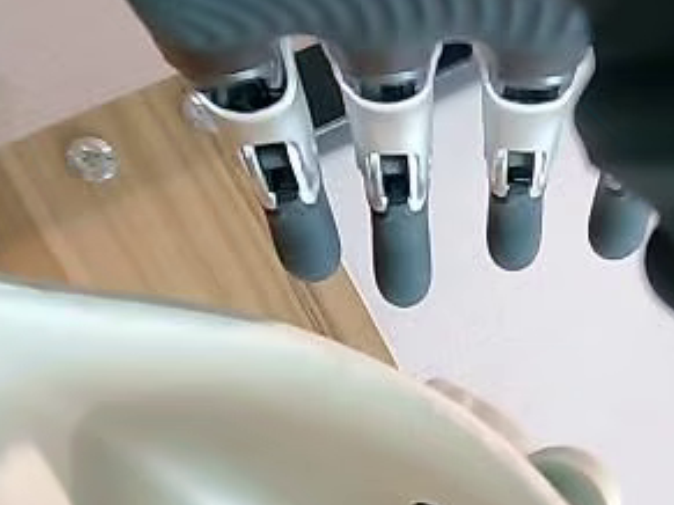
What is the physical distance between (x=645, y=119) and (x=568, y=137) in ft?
0.598

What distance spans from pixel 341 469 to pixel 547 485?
2.4cm

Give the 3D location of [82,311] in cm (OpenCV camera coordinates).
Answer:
(-2.2, 0.5, 6.5)

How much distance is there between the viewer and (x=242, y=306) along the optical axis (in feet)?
0.526

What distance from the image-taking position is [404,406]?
0.209 feet

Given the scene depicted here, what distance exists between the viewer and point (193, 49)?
0.089m

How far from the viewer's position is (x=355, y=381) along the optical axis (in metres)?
0.065

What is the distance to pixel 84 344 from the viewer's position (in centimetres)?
6.7

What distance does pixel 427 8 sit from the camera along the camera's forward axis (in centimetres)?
7.4

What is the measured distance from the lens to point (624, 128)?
0.053 m

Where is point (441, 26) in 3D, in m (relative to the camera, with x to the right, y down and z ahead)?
(0.011, -0.023, 0.077)

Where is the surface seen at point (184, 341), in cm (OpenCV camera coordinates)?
(-1.3, 0.8, 6.4)

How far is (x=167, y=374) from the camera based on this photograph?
0.068 m

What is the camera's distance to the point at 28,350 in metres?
0.069
